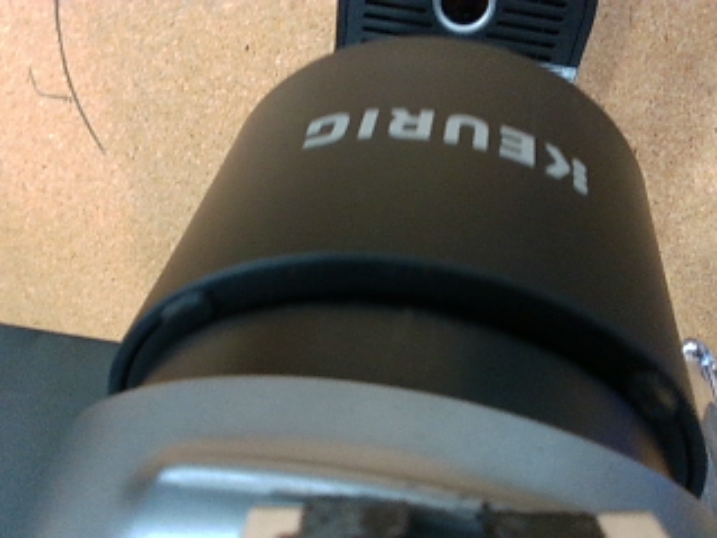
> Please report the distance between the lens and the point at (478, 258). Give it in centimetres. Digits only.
10.5
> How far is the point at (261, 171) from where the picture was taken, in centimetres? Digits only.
13.4
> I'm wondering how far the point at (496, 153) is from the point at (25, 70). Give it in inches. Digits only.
15.2
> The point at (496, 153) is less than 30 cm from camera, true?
yes
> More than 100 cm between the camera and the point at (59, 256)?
no
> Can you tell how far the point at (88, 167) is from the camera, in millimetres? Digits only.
461
